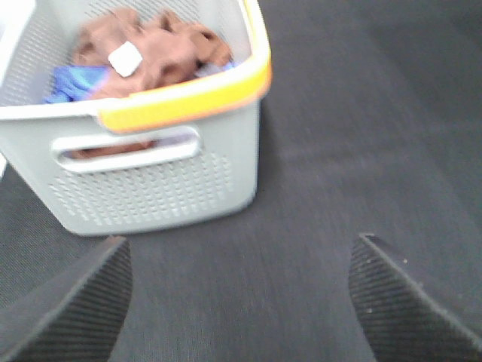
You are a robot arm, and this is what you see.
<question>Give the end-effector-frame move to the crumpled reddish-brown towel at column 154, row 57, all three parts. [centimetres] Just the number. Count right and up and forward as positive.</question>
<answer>[-10.7, 2.9, 41.3]</answer>
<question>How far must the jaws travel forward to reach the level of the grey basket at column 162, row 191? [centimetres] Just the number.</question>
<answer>24.1</answer>
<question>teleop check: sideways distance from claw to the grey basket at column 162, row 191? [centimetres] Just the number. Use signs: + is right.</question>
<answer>-7.5</answer>
